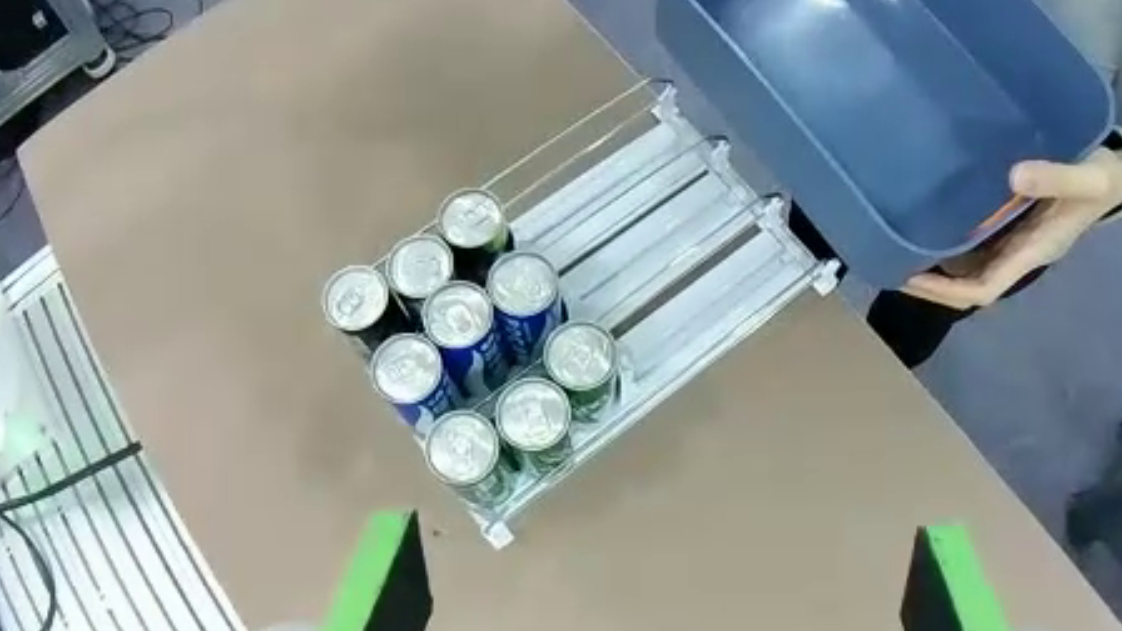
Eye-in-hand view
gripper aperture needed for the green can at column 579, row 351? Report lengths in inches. 2.0 inches
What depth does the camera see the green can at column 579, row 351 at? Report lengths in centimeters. 63.1 centimeters
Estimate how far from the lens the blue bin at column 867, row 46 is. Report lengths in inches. 24.4 inches
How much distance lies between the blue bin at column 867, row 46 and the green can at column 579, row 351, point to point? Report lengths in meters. 0.300 meters
